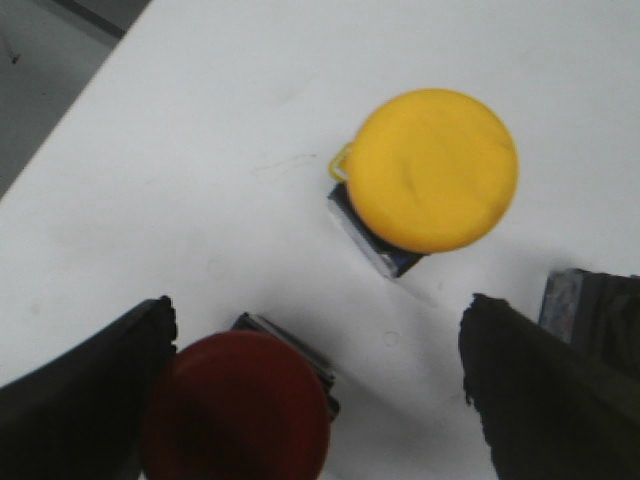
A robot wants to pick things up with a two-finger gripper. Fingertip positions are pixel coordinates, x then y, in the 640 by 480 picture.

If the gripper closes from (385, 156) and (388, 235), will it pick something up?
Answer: No

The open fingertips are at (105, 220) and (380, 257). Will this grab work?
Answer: No

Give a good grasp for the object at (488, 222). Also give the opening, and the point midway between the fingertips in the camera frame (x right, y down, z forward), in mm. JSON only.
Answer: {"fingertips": [[327, 128], [496, 265]], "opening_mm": 61, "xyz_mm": [25, -7, 139]}

